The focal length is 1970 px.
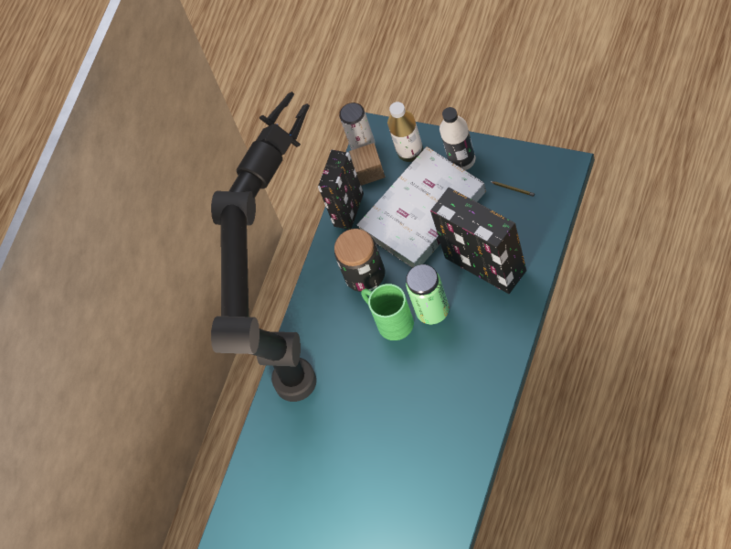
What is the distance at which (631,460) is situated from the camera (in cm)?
444.1

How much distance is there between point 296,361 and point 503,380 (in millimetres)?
409

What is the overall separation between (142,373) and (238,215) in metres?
0.643

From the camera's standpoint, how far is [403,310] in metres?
3.862

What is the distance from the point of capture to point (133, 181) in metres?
4.022

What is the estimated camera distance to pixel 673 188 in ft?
15.581

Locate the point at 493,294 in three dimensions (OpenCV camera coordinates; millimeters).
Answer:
(257, 39, 3947)

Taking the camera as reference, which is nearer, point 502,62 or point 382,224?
point 382,224

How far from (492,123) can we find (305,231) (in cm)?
54.3

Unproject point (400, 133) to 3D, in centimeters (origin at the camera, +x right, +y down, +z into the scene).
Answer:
(7.2, -28.9, 403.2)

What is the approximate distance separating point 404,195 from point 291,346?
18.64 inches

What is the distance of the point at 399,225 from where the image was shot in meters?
4.022

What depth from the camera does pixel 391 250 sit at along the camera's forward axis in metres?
4.021

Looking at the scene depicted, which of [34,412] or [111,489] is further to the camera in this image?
[111,489]

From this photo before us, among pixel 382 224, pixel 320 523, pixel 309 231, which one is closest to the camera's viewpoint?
pixel 320 523

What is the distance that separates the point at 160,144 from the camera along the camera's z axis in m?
4.108

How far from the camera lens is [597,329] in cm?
461.1
